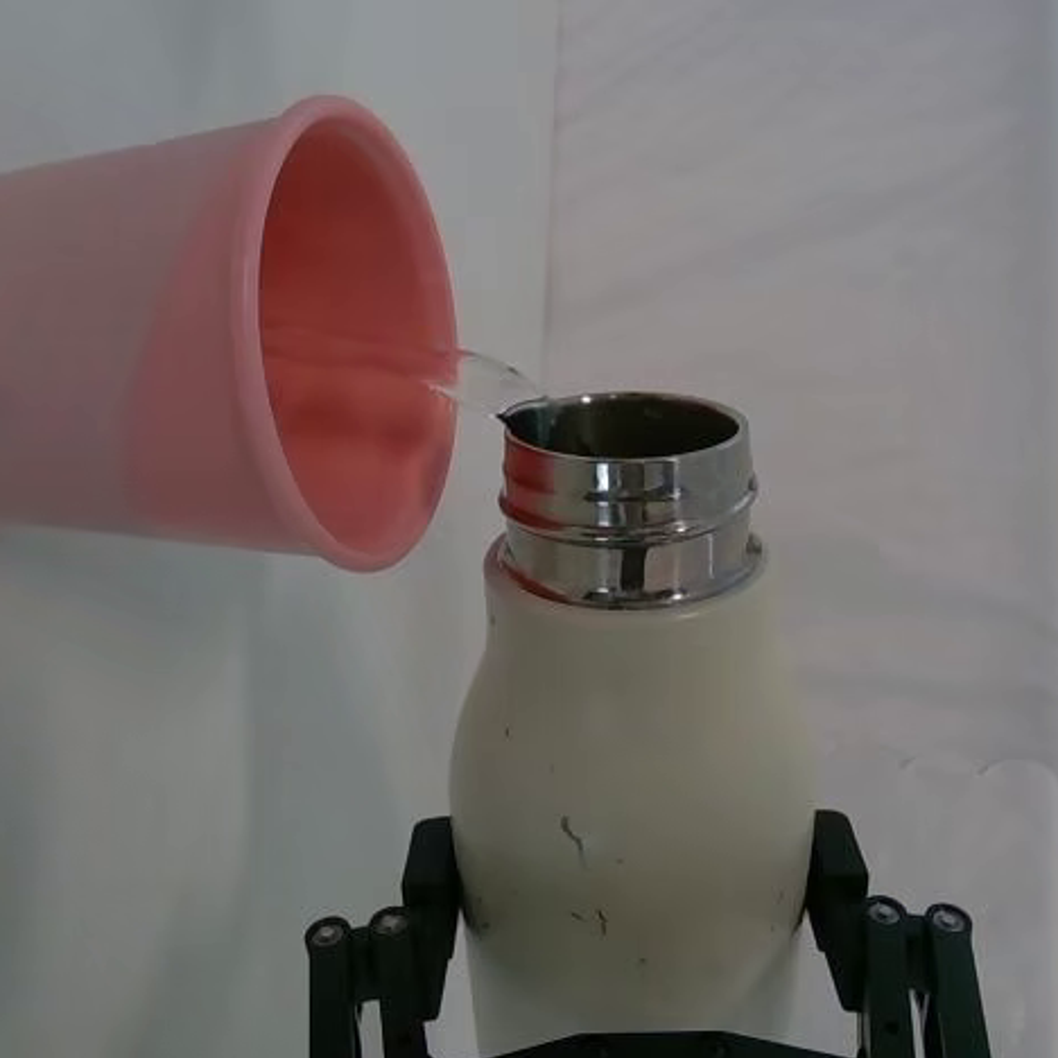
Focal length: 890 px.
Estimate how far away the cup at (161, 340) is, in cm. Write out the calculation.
True size: about 5.1 cm
Endpoints: (161, 143), (161, 536)
Size in pixels = 536 - 143 = 393 px
Depth = focal length * true size / size in pixels = 890 * 5.1 / 393 = 11.5 cm
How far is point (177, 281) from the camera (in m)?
0.102
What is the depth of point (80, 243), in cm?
10.8
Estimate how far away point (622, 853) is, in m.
0.137
